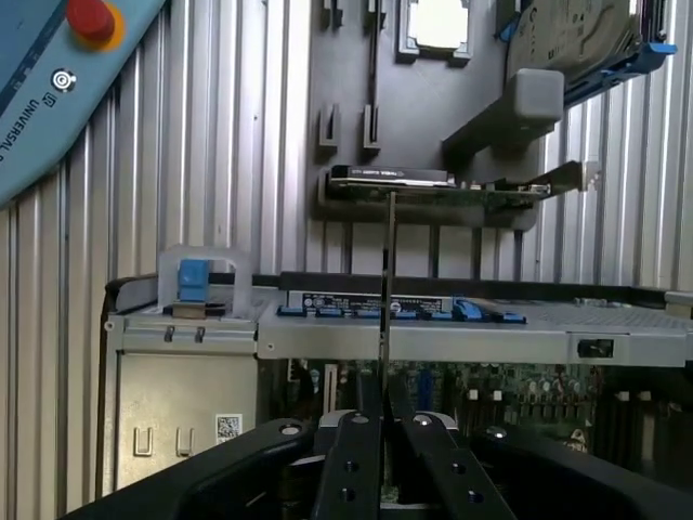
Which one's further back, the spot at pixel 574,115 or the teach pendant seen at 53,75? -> the spot at pixel 574,115
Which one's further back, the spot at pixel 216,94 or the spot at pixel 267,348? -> the spot at pixel 216,94
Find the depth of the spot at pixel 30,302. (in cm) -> 35.2 centimetres
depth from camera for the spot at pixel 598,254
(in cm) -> 39.8 centimetres
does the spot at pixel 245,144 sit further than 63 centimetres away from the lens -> no
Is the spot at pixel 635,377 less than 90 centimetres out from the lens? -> yes
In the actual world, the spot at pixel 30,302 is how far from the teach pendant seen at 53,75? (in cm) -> 18.3 centimetres
